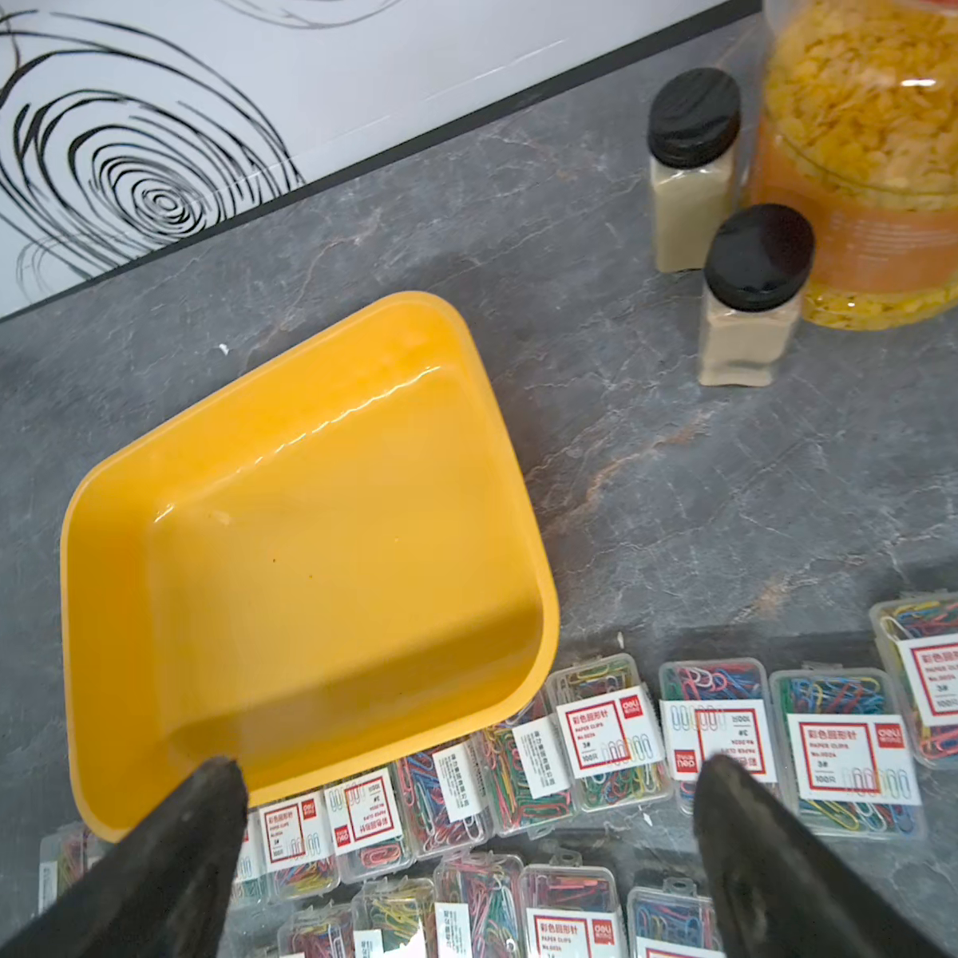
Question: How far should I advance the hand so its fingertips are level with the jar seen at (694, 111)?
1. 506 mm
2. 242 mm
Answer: 2

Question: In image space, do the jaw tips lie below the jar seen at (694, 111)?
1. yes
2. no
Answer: 1

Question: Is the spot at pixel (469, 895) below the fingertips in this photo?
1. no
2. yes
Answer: 2

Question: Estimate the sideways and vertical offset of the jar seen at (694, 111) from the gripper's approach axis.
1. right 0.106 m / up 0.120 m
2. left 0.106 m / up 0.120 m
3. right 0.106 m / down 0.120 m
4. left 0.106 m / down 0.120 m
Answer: 1

